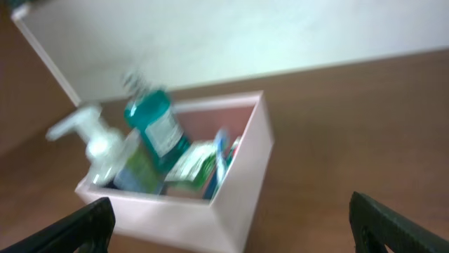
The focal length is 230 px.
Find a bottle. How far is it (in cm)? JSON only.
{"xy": [149, 113], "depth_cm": 34.2}
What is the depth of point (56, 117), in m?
0.91
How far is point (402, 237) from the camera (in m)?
0.07
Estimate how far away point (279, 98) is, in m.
0.49
